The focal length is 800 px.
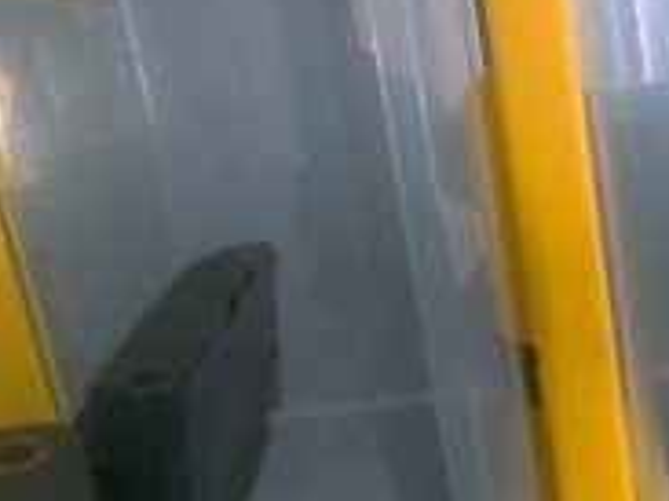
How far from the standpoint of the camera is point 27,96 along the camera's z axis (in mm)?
129

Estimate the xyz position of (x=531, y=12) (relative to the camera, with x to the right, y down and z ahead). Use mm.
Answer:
(27, -33, 107)

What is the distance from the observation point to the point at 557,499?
0.12 meters

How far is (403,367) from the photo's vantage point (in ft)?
0.42

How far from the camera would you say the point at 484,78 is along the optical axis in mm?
111

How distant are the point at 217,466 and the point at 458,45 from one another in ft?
0.21

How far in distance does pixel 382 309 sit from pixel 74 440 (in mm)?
64

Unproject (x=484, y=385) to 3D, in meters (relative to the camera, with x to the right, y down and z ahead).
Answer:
(0.022, 0.020, 0.116)

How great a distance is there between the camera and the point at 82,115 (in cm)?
12.8

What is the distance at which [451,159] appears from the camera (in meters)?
0.11

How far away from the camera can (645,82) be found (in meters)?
0.11

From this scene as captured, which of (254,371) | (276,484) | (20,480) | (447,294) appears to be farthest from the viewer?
(276,484)

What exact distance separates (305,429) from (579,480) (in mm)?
46

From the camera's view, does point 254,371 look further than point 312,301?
No

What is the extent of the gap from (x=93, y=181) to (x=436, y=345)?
0.200 ft

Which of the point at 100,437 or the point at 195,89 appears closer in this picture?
the point at 100,437

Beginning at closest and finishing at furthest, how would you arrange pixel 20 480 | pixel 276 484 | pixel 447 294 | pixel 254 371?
pixel 20 480 → pixel 254 371 → pixel 447 294 → pixel 276 484

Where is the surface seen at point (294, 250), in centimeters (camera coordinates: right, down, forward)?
(-0.6, 0.0, 12.5)

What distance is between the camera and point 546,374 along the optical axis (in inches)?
4.65

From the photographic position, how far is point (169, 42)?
123 millimetres

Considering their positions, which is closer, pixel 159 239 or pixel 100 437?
pixel 100 437

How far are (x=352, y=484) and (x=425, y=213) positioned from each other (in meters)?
0.05
